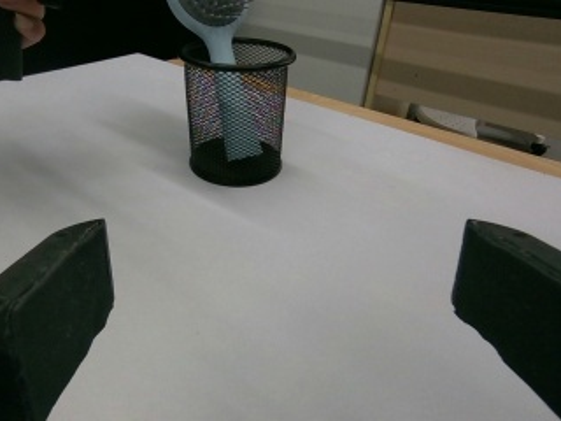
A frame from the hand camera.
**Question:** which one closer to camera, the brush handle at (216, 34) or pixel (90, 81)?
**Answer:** Should be the brush handle at (216, 34).

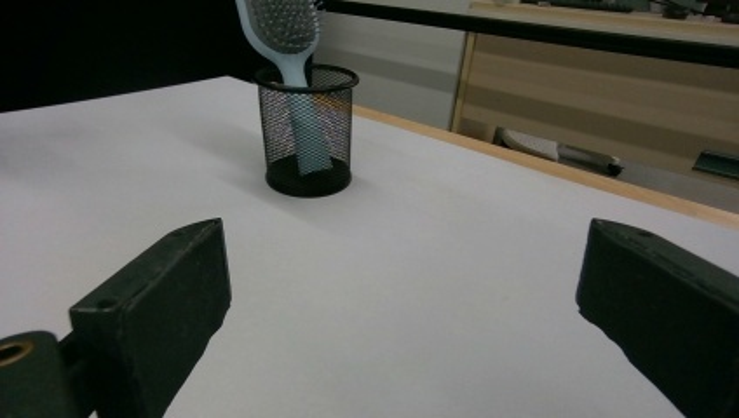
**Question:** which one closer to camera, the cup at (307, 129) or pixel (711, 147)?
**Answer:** Should be the cup at (307, 129).

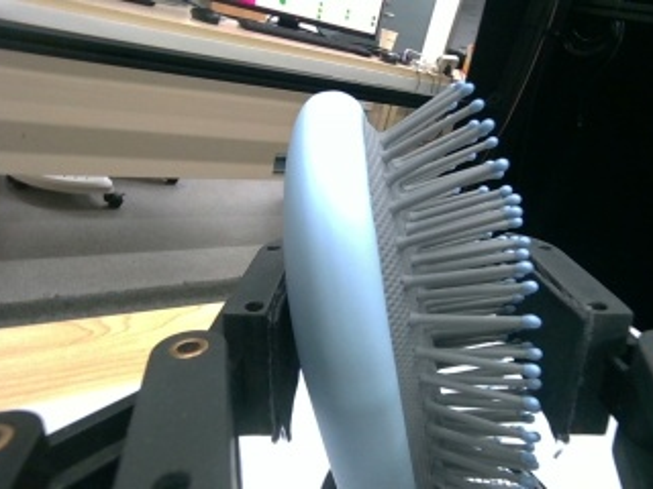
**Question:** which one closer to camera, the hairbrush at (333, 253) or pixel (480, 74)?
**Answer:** Should be the hairbrush at (333, 253).

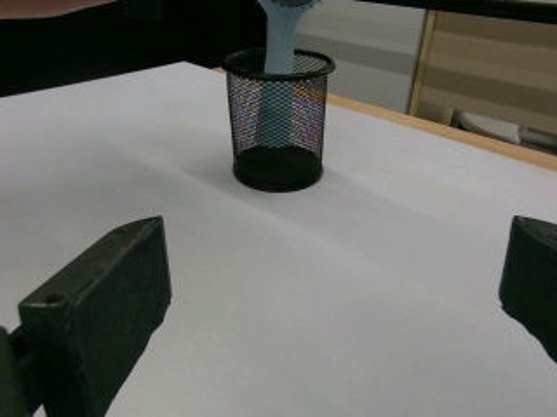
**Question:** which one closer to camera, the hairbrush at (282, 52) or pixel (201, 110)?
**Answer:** Should be the hairbrush at (282, 52).

